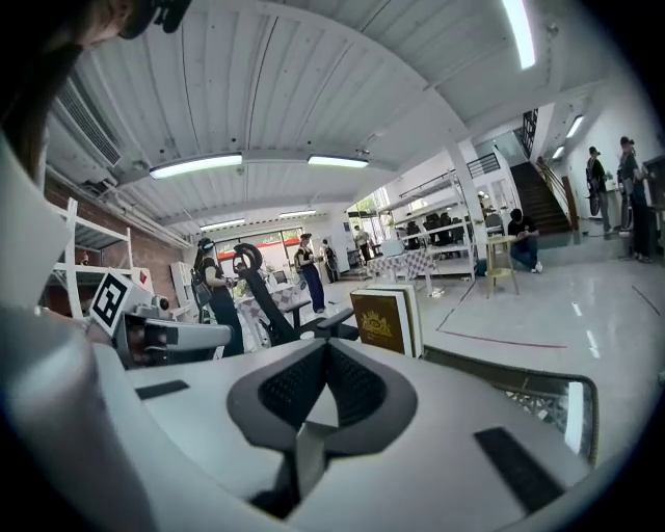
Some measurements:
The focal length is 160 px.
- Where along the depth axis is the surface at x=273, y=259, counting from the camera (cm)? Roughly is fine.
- 484 centimeters
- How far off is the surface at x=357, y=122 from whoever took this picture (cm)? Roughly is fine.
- 189 centimeters
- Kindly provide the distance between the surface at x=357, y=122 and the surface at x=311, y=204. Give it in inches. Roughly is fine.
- 105 inches
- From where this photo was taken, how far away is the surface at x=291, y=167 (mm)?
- 2761 millimeters
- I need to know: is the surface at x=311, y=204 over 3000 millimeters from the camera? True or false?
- True
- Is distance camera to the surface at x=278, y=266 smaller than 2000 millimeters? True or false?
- False
